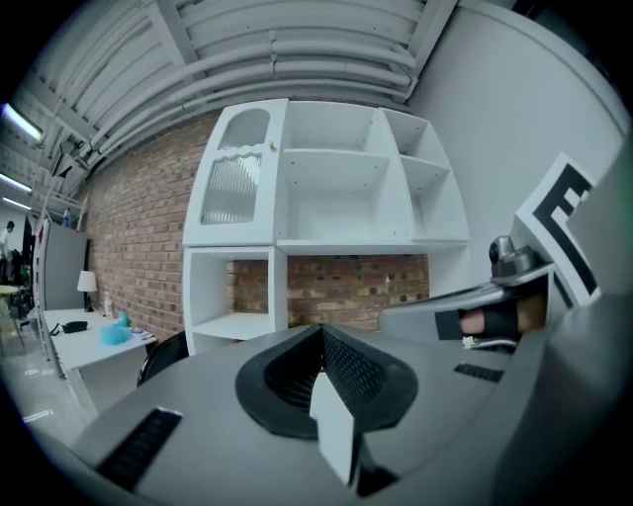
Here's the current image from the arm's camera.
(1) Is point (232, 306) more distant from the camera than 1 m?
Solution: No.
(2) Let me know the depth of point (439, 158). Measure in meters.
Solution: ~0.500 m.
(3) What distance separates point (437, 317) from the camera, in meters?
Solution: ~0.076 m.
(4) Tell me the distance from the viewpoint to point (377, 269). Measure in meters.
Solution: ~0.711 m.
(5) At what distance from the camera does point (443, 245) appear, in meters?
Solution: ~0.455 m.
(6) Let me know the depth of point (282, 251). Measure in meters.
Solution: ~0.506 m.
